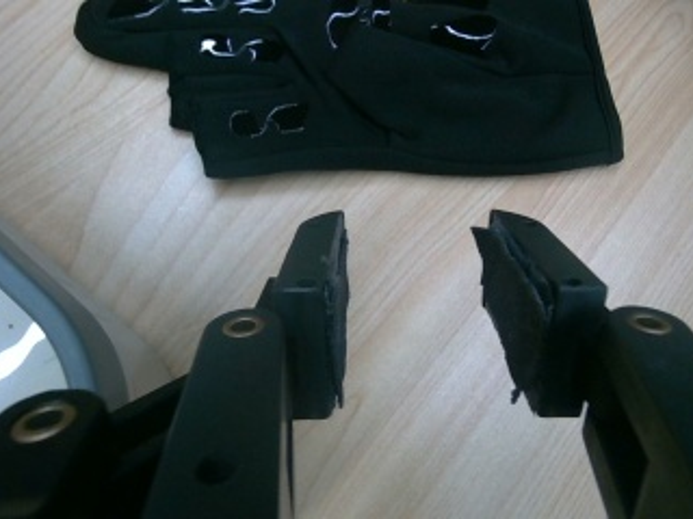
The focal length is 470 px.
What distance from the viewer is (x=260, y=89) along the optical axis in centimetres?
19.3

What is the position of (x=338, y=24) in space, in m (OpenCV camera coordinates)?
(-0.003, -0.099, 0.198)

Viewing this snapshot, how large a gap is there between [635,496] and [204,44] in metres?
0.208

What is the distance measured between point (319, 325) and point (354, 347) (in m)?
0.100

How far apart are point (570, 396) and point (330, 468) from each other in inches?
4.31

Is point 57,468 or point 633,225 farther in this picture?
point 633,225

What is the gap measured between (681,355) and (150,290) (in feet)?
0.545

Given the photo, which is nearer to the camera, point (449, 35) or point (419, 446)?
point (419, 446)

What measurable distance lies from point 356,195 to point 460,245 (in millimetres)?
47

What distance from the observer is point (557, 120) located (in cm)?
19.4

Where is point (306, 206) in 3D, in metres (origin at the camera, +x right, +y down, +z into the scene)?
(-0.016, -0.021, 0.191)

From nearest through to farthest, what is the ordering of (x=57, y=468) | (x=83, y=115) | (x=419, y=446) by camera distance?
(x=57, y=468), (x=419, y=446), (x=83, y=115)

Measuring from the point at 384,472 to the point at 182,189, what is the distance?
0.131 m

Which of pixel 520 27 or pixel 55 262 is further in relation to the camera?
pixel 520 27

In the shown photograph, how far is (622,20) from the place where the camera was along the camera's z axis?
226mm

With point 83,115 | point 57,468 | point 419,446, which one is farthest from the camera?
point 83,115

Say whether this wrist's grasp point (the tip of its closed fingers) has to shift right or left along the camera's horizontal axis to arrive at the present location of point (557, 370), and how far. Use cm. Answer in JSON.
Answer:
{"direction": "right", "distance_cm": 2.4}

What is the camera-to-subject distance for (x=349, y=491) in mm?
166

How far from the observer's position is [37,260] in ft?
0.567

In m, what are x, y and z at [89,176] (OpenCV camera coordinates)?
(-0.097, -0.032, 0.188)

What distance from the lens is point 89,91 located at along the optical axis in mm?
196

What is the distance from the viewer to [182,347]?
175 millimetres

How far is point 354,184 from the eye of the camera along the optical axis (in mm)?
194

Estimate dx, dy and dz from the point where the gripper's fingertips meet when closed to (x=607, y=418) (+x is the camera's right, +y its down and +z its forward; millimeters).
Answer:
(27, 30, -36)

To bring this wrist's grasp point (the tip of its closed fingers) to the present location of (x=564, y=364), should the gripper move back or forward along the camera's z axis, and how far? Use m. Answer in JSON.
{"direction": "back", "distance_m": 0.027}

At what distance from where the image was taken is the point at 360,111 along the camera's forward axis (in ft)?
0.626

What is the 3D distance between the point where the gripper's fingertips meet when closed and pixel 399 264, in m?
0.081
